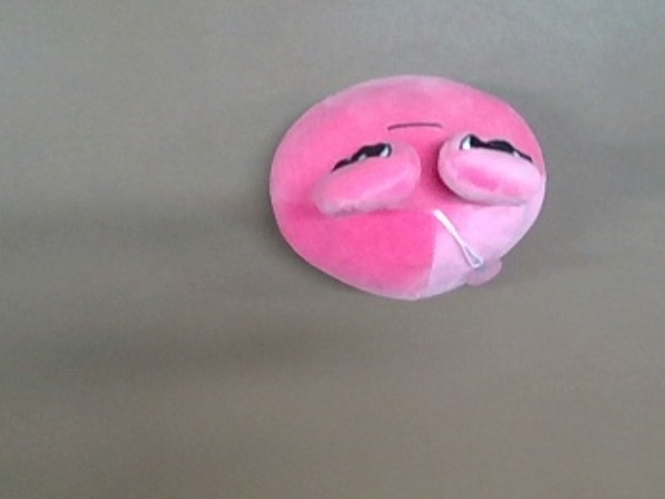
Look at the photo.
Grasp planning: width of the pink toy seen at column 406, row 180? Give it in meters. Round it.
~0.17 meters

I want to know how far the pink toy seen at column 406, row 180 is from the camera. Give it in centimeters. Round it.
~40 centimeters

